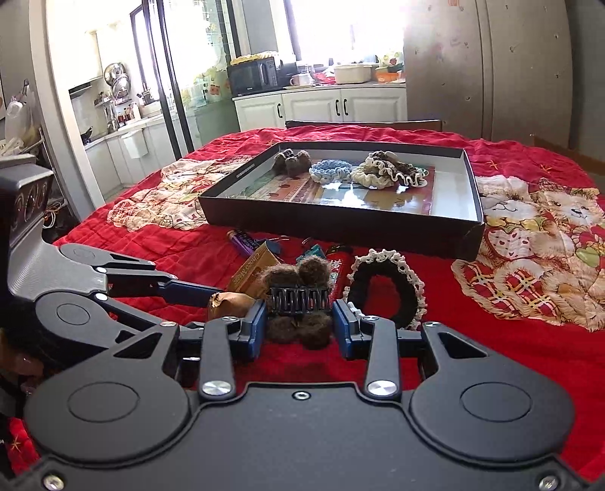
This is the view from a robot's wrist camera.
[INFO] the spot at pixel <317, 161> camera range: 0.467 metres
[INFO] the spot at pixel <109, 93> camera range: 2.855 metres
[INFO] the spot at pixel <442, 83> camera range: 1.080 metres
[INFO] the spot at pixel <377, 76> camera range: 1.659 metres
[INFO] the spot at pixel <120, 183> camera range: 3.199 metres
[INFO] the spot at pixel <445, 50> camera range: 0.974 metres
